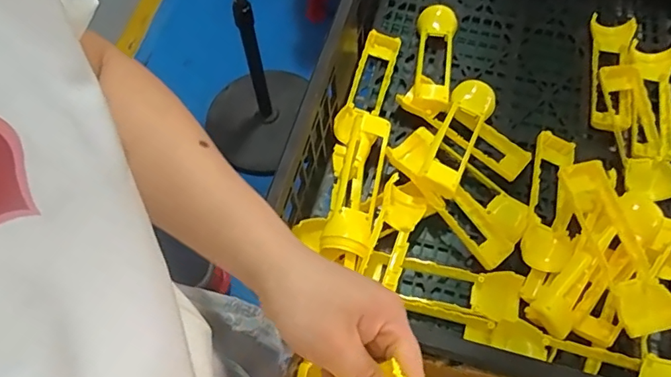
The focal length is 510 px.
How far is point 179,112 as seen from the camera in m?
0.36

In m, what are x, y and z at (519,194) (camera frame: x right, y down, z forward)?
(0.212, 0.006, 0.582)

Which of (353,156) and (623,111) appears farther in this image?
(623,111)

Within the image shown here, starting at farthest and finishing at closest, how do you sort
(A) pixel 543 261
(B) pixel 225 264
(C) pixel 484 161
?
(C) pixel 484 161 → (A) pixel 543 261 → (B) pixel 225 264

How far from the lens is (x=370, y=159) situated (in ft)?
1.94

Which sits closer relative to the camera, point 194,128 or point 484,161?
point 194,128

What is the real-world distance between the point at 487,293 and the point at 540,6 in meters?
0.44

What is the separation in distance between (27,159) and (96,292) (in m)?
0.06

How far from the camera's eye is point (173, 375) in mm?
244

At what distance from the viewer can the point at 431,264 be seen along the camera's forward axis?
51.3cm

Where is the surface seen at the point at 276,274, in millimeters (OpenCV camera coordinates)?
(-34, 49, 289)

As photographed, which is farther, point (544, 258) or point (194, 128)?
point (544, 258)

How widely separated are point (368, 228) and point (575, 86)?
13.70 inches

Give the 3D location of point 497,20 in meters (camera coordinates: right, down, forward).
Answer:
(0.221, -0.230, 0.693)

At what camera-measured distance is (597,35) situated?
670mm

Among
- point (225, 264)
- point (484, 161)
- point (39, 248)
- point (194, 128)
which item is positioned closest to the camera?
point (39, 248)

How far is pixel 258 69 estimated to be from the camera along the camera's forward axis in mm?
1364

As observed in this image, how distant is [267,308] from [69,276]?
0.374 feet

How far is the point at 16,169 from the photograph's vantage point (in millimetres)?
197

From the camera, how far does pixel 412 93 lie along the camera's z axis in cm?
61.1

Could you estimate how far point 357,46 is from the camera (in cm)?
63.4

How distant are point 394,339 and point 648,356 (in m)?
0.30

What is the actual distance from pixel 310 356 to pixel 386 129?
1.059 ft
